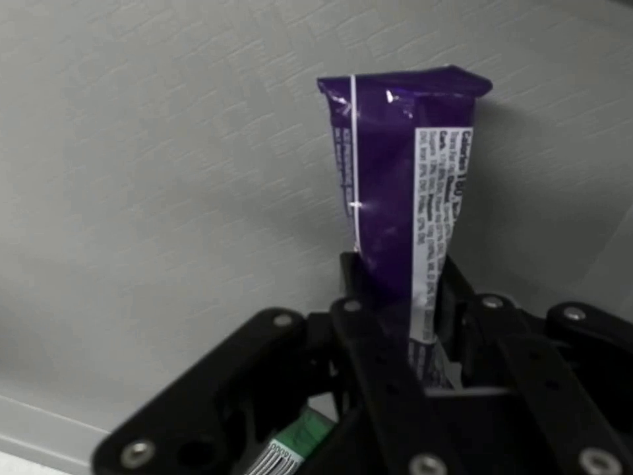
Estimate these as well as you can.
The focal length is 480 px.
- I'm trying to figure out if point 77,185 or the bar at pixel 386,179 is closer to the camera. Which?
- the bar at pixel 386,179
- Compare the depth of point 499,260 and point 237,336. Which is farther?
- point 499,260
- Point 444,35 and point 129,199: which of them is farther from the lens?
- point 129,199
